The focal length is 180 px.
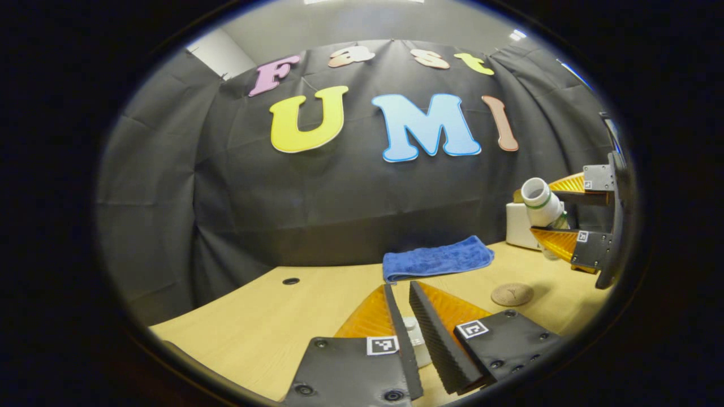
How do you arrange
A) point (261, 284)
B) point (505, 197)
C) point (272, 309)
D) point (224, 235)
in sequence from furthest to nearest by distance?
point (224, 235)
point (505, 197)
point (261, 284)
point (272, 309)

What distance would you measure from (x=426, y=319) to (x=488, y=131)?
0.781m

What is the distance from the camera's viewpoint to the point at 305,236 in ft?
2.023

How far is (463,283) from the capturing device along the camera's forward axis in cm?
34.5

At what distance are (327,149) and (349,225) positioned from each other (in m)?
0.319

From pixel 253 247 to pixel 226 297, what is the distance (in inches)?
12.89

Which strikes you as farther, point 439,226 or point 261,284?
point 439,226

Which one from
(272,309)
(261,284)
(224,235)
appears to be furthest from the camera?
(224,235)

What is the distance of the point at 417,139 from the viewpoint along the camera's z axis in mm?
576

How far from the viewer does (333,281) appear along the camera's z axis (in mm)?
489

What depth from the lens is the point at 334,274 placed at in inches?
21.63

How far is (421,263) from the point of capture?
46.9cm

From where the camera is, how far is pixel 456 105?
54.9cm

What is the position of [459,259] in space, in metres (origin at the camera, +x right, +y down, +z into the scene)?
(0.285, 0.178, 0.450)

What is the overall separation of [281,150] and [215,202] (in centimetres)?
42.2

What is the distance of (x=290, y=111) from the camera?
633 mm

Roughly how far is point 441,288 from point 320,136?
662 millimetres

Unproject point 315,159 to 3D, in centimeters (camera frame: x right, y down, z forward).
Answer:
(-16.9, -19.0, 61.5)

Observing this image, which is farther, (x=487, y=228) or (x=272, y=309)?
(x=487, y=228)

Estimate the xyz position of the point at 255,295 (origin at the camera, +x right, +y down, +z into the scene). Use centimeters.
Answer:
(-29.4, 28.2, 37.4)

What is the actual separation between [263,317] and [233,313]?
0.283ft

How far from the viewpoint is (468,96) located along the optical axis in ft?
1.799

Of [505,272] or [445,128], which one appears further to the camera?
[445,128]
